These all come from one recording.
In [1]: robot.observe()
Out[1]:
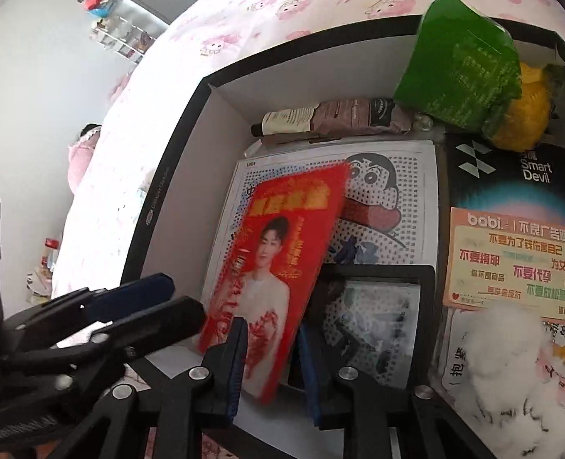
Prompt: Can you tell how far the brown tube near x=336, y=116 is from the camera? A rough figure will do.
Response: Approx. 18 centimeters

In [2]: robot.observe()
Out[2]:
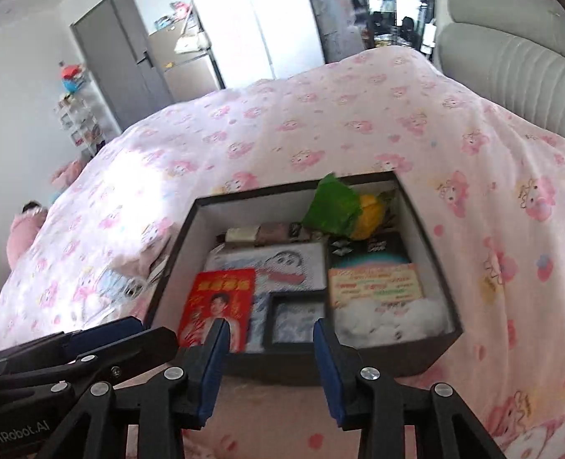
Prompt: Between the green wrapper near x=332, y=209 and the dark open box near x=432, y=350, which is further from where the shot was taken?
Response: The green wrapper

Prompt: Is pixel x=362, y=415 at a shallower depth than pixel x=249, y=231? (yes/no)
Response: Yes

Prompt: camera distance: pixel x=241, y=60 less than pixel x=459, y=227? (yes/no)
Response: No

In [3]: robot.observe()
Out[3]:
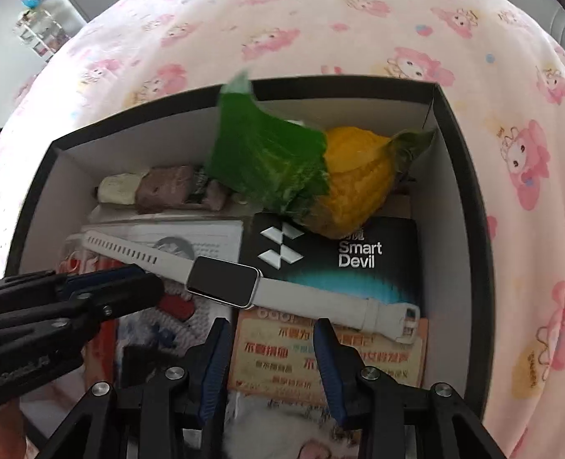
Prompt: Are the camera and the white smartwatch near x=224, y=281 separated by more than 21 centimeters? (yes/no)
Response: No

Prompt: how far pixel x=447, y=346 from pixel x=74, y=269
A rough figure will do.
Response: Approx. 26 centimeters

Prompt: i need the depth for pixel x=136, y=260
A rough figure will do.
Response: Approx. 16 centimeters

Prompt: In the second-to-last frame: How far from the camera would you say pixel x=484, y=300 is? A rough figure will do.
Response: Approx. 23 centimeters

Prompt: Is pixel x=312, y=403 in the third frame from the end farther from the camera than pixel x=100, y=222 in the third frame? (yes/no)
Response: No

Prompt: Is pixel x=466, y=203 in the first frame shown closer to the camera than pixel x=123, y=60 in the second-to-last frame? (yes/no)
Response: Yes

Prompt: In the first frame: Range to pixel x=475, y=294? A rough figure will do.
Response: Approx. 10 centimeters

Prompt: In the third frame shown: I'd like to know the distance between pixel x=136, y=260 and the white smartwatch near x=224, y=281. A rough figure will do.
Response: Approx. 7 centimeters

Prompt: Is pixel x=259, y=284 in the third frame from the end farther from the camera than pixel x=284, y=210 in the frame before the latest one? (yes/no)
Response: No

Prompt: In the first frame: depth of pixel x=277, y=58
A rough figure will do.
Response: Approx. 16 centimeters

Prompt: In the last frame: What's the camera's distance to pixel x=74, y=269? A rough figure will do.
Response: Approx. 16 centimeters

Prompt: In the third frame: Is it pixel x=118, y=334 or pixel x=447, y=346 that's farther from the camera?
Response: Pixel x=118, y=334

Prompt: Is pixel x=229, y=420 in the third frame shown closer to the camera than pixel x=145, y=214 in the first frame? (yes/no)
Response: Yes

